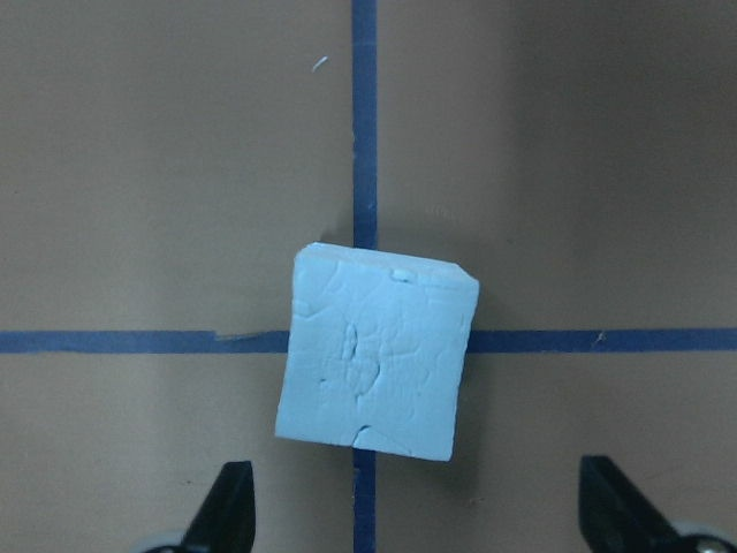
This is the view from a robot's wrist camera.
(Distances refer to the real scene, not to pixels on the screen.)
distance point (x=76, y=498) to point (x=488, y=20) - 26.9 centimeters
point (x=80, y=535) ↔ point (x=281, y=81) distance - 21.9 centimeters
depth at point (x=714, y=384) - 23.0 centimeters
nearer the camera, point (x=488, y=20) or point (x=339, y=260) - point (x=339, y=260)
depth at point (x=281, y=81) - 21.3 centimeters
camera-to-point (x=80, y=535) distance - 24.1 centimeters
